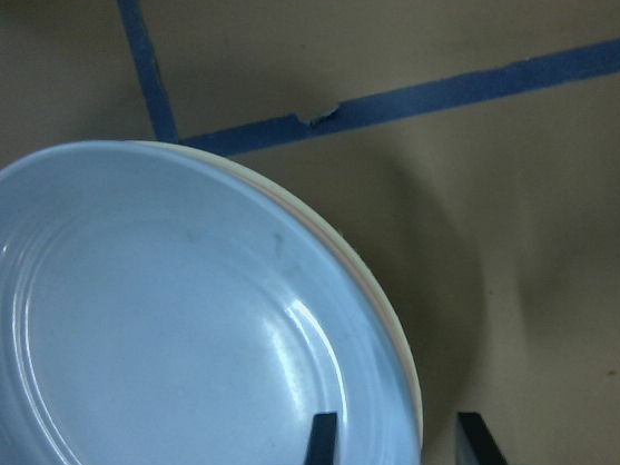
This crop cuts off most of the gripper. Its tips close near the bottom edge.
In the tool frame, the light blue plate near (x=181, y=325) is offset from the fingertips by 8.3cm to the left, 2.5cm up and 5.2cm forward.
